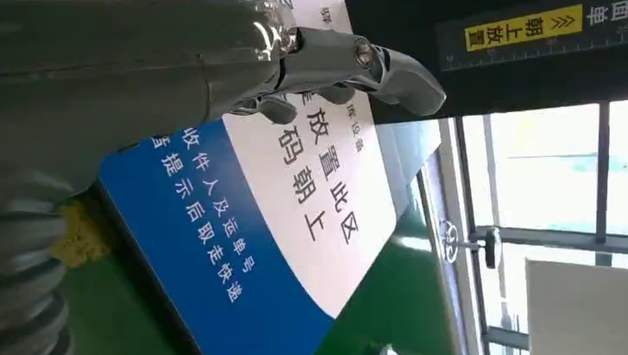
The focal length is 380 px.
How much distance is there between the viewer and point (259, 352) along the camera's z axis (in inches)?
11.46

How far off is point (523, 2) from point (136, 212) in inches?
13.12

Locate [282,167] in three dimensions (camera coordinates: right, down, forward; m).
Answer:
(-0.026, -0.008, 0.314)

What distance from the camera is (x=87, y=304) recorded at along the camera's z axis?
221 millimetres

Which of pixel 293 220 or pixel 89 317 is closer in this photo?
pixel 89 317

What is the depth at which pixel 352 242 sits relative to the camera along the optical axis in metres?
0.406

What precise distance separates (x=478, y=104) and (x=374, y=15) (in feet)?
0.454

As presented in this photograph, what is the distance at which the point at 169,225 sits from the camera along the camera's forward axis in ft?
0.753

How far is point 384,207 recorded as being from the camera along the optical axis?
467 mm

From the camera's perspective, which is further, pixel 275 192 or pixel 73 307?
pixel 275 192

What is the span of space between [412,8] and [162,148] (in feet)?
0.897

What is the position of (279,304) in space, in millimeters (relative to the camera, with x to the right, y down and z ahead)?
(-29, 106, 310)

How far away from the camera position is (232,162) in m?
0.270

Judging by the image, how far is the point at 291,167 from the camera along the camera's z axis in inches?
12.69

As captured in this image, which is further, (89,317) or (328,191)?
(328,191)

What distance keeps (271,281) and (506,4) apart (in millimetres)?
302

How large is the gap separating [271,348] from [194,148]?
0.571 feet

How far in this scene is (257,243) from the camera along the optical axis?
0.952ft

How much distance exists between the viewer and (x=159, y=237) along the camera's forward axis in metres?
0.224

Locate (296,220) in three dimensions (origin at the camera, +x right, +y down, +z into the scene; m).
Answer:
(-0.015, 0.038, 0.328)

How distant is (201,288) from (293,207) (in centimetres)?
10.7
